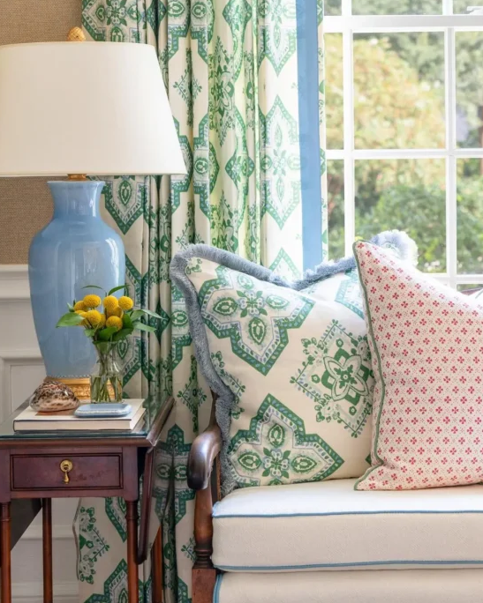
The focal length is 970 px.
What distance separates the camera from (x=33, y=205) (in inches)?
106

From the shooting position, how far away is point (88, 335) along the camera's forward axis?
2088 millimetres

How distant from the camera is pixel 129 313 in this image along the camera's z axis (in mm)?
2145

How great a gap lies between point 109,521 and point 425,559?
96 cm

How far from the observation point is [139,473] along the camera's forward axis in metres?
2.17

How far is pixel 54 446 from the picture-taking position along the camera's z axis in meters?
2.05

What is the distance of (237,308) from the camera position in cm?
227

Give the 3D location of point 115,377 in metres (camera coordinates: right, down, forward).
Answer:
(-0.28, 0.17, 2.17)

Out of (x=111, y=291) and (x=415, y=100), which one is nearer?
(x=111, y=291)

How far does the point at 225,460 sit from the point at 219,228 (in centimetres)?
64

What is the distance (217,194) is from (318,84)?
0.40 m

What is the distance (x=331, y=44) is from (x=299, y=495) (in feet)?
4.59

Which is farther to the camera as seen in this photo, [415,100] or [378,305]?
[415,100]

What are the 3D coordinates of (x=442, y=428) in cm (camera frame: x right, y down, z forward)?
(44, 27, 210)

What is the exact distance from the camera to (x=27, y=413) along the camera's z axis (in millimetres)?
2164

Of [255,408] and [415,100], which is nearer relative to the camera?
[255,408]

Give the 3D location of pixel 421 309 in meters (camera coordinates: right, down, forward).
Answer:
(0.40, 0.02, 2.16)

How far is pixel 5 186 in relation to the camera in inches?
105

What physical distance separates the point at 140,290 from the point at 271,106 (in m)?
0.59

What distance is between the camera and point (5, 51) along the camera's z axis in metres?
2.15

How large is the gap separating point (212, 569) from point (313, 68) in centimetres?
133
